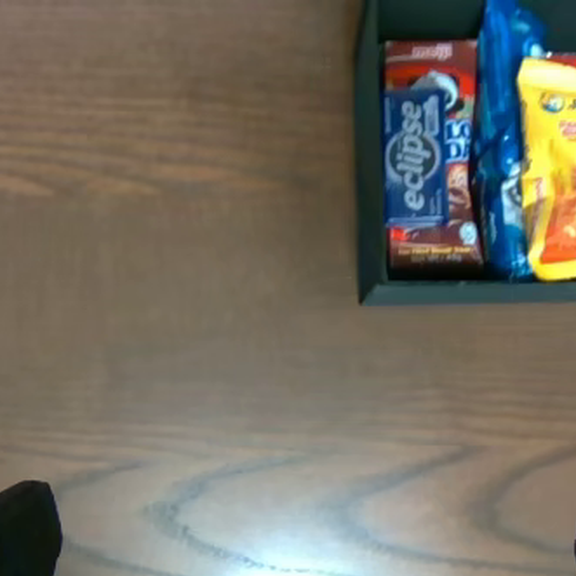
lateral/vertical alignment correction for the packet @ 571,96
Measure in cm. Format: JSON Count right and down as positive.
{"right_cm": 14.2, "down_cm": -4.3}
